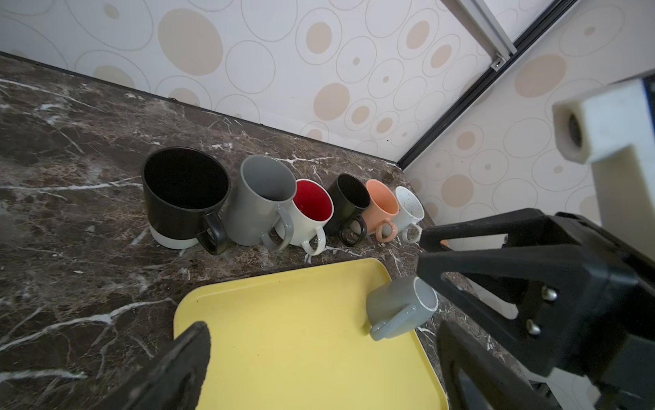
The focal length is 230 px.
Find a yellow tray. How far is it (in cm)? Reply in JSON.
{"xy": [296, 355], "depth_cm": 31.1}
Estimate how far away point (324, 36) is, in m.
0.49
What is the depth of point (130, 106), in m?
0.40
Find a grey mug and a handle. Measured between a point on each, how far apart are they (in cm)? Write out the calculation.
Grey mug: pixel (256, 207), depth ≈ 29.3 cm
Handle: pixel (380, 330), depth ≈ 35.3 cm
Difference in the image plane ≈ 25.0 cm
Depth difference = 35.3 - 29.3 = 6.0 cm
Distance = √(difference in the image plane² + depth difference²) = √(25.0² + 6.0²) = 25.7 cm
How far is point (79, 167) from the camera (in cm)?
30.1
